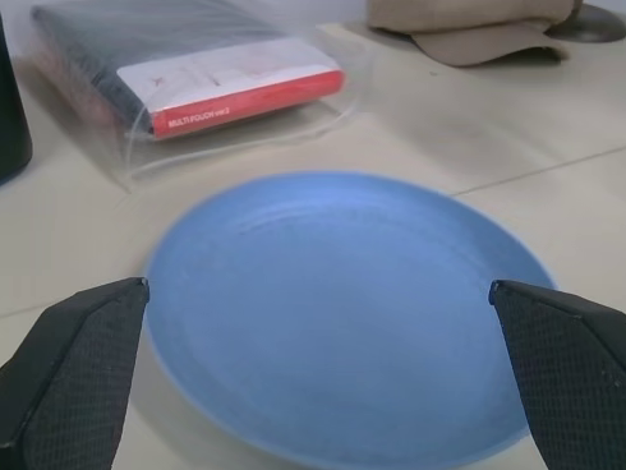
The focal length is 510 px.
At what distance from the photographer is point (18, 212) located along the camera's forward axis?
308 mm

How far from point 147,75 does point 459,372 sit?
276 millimetres

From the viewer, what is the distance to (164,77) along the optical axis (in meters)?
0.348

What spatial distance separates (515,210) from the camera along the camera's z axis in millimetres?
339

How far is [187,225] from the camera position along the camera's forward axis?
268mm

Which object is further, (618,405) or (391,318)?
(391,318)

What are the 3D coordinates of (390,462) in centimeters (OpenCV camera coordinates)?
(2.7, 8.1, 17.8)

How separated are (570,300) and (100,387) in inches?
3.03

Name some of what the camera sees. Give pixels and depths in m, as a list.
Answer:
- tan cap (473, 8): 0.559 m
- plate (344, 314): 0.246 m

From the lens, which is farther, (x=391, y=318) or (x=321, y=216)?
(x=321, y=216)

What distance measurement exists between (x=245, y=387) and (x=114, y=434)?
5.14 inches

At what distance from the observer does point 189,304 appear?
0.238m

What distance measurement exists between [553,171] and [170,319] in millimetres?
303

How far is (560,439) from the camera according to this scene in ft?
0.263

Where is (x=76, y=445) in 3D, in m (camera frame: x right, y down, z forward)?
(-0.032, 0.029, 0.065)

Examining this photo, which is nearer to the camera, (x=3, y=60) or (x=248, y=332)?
(x=248, y=332)

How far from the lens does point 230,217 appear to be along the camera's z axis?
0.290 metres

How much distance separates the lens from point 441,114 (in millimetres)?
461
